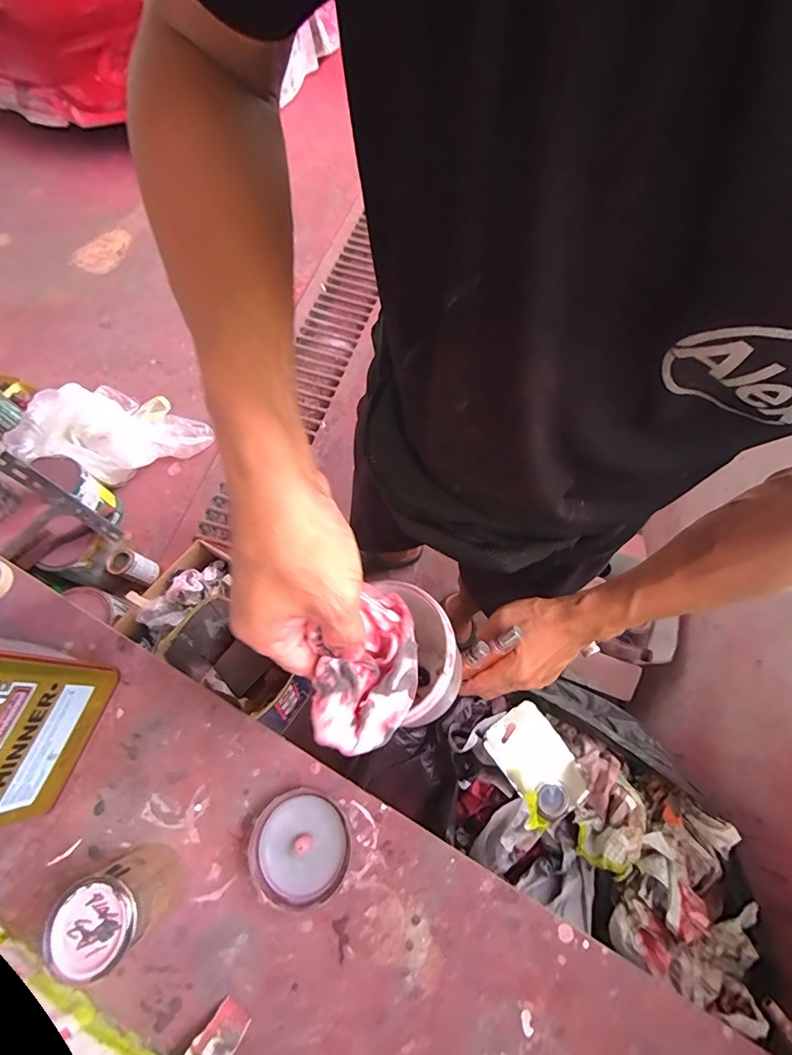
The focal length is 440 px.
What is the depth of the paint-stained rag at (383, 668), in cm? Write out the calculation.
Endpoints: (398, 594), (322, 746)
Real span ≈ 10.5 cm
Span in the image = sqrt((398 - 322)^2 + (746 - 594)^2) = 170 px
Depth = focal length * real span / span in the image = 440 * 10.5 / 170 = 27.2 cm
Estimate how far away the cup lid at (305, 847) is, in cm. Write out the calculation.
Endpoints: (300, 787), (299, 908)
Real span ≈ 12.9 cm
Span in the image = sqrt((300 - 299)^2 + (908 - 787)^2) = 121 px
Depth = focal length * real span / span in the image = 440 * 12.9 / 121 = 46.9 cm
